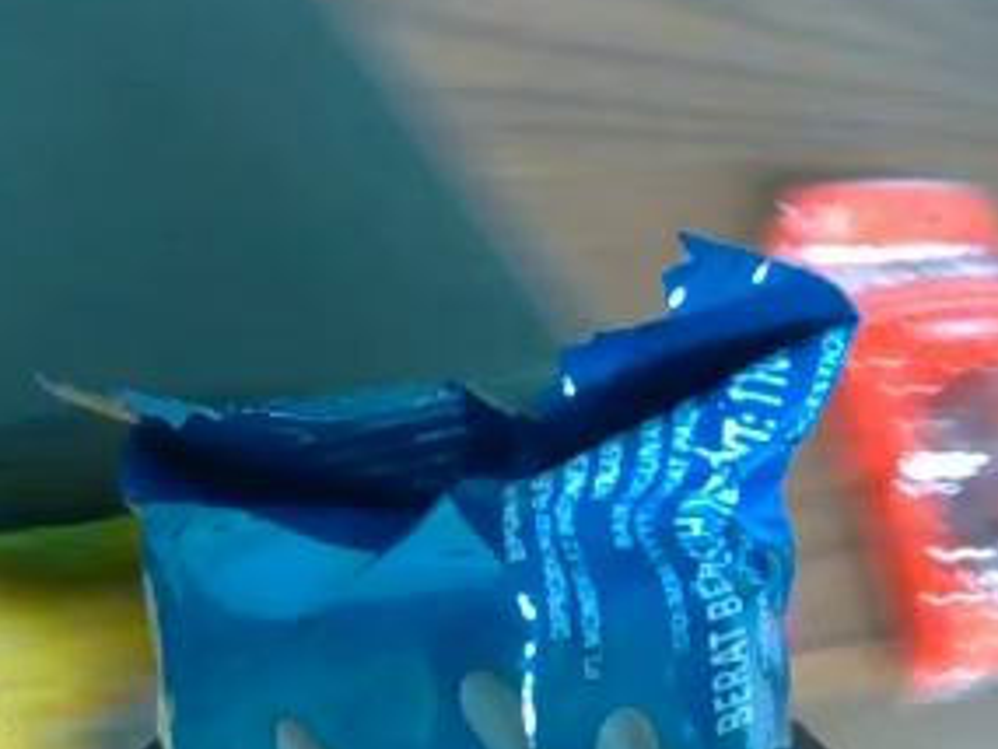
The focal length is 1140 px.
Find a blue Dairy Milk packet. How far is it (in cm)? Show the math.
Location: (470, 589)
Opposite edges: (150, 575), (781, 632)
Span in pixels = sqrt((781 - 150)**2 + (632 - 575)**2) = 634 px
Real span ~ 4.0 cm
Distance from the camera = focal length * real span / span in pixels = 1140 * 4.0 / 634 = 7.2 cm
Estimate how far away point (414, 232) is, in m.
0.329
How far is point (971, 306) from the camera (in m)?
0.390
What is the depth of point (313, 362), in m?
0.300
